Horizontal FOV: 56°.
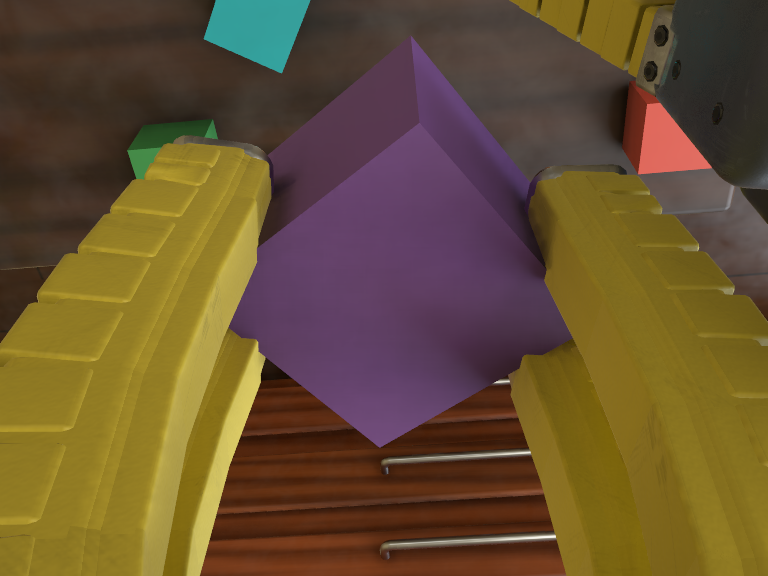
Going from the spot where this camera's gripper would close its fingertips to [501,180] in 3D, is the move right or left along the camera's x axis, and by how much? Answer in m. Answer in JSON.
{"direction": "right", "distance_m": 0.020}

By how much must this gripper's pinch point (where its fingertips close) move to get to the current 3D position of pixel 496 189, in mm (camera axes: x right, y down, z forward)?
(18, -13, -16)

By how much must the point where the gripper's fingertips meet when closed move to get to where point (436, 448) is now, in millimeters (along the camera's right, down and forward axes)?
(95, 302, 1185)

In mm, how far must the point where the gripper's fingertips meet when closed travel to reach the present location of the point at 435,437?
1267

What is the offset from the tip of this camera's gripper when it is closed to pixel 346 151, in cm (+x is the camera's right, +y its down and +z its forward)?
(-0.9, -1.9, -2.1)

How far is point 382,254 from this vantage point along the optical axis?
0.413 feet

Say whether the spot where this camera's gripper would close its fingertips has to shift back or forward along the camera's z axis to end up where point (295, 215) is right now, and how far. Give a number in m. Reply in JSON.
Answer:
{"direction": "back", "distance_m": 0.024}

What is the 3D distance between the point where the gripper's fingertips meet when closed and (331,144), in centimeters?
2.8

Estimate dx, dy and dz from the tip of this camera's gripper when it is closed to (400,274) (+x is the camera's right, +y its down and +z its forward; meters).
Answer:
(0.001, 0.003, -0.018)

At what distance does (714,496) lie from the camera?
0.254 feet

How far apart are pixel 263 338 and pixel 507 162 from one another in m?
0.065

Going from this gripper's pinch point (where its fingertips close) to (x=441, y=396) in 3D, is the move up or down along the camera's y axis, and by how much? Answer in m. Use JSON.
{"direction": "down", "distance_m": 0.027}

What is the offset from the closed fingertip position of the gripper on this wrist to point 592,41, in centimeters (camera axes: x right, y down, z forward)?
(5.2, -5.9, 4.2)

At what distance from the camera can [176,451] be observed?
0.085 meters

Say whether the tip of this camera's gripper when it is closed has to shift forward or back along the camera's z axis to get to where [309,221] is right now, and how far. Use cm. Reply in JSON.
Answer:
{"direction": "back", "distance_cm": 2.5}

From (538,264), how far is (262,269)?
49mm

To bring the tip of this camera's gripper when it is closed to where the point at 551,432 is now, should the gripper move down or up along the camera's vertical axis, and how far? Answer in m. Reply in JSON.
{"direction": "down", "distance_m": 0.030}

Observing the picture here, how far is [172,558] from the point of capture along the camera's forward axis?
0.326 ft

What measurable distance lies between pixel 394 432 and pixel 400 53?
0.078 m

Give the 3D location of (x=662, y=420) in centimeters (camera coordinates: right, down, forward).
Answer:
(3.3, 1.6, 8.6)
